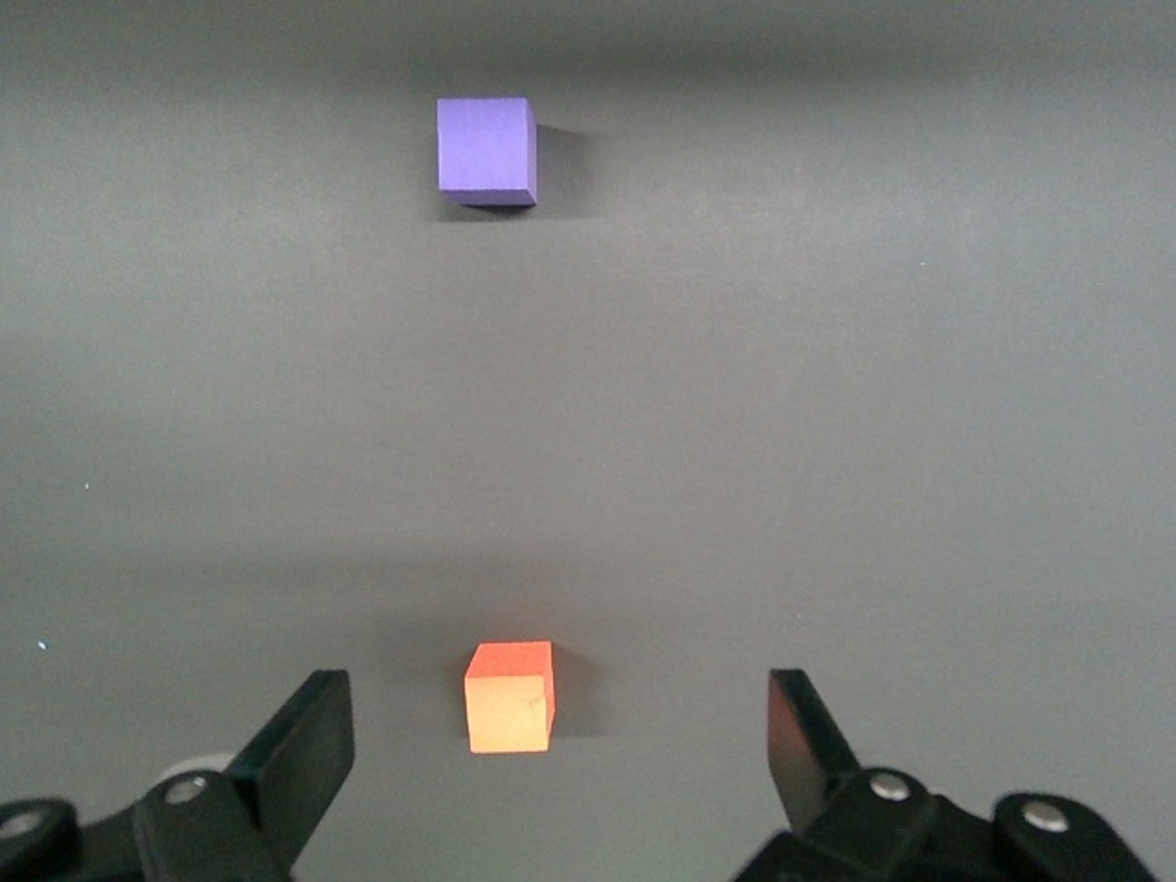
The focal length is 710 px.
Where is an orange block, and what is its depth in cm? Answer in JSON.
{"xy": [508, 678], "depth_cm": 53.9}
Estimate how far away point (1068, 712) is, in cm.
58.8
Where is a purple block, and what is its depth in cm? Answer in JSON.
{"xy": [484, 133], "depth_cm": 47.9}
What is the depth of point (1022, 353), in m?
0.545
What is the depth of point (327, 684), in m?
0.143
